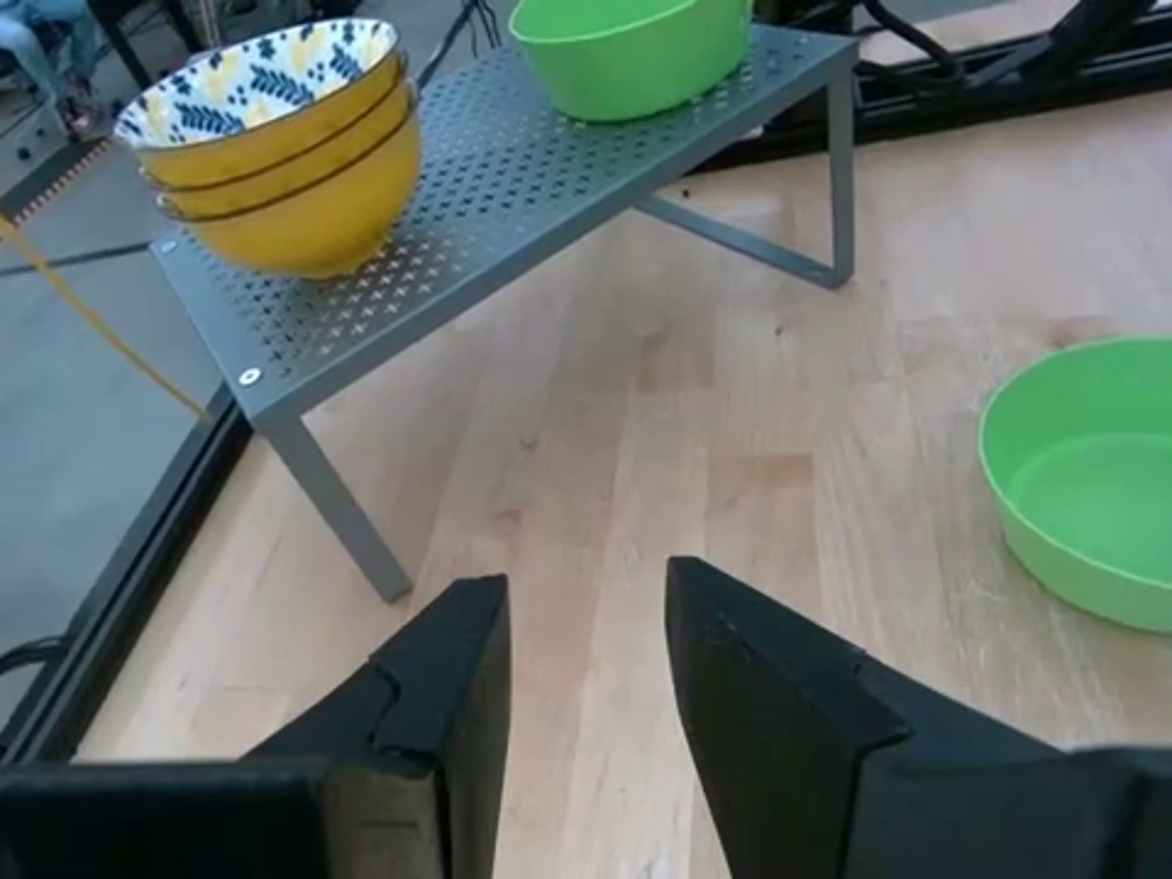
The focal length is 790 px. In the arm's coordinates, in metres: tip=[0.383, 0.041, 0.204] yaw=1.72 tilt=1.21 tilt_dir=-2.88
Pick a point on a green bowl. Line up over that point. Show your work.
Green bowl: pixel (1129, 428)
Going straight down, the gripper lands: below the image
Offset right in the image: about 0.198 m
Offset up in the image: about 0.173 m
Image right, in the arm's axes = (cos(yaw), sin(yaw)) = (cos(1.72), sin(1.72)) = (-0.149, 0.989)
Image up, in the arm's axes = (-sin(yaw), cos(yaw)) = (-0.989, -0.149)
Move = offset right * image right + offset up * image up = 0.198 * (-0.149, 0.989) + 0.173 * (-0.989, -0.149) = (-0.201, 0.170) m
Goal = tip + move = (0.383, 0.041) + (-0.201, 0.170) = (0.182, 0.211) m
Distance to move = sqrt((-0.201)^2 + 0.170^2) = 0.263 m
Already lined up (within 0.02 m)? 0.263 >= 0.02, so no
